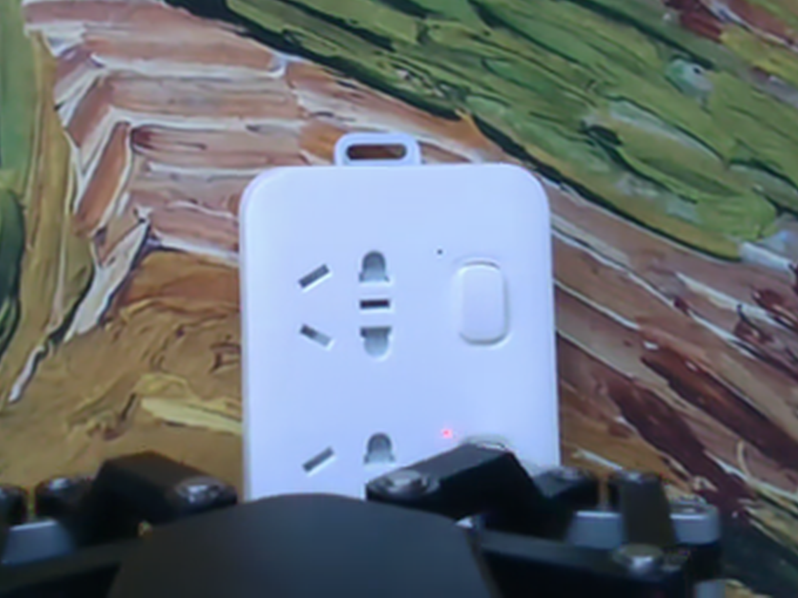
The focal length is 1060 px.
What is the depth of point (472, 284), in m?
0.243
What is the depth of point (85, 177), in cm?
26.0
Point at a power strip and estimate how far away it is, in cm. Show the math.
Position in the image: (393, 247)
Opposite edges: (241, 317), (551, 311)
Apparent size = sqrt((551 - 241)^2 + (317 - 311)^2) = 310 px
Physical size: about 7.2 cm
Distance from the camera = focal length * physical size / apparent size = 1060 * 7.2 / 310 = 24.6 cm
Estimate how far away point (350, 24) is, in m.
0.270
